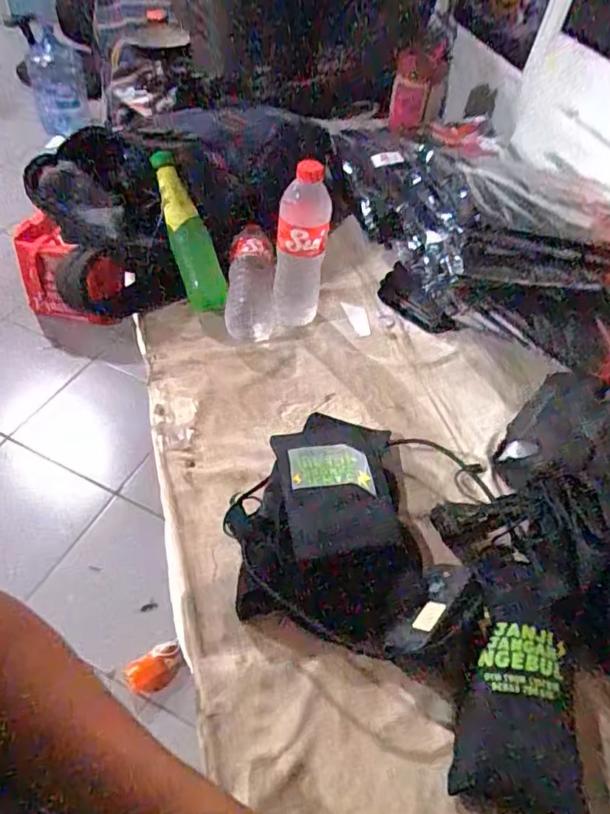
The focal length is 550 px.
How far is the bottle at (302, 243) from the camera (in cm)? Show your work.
Edges: (311, 159), (294, 327)
Physical size ≈ 22.3 cm
Size in pixels = √((311 − 294)² + (327 − 159)²) = 169 px
Distance from the camera = focal length × physical size / size in pixels = 550 × 22.3 / 169 = 72.6 cm
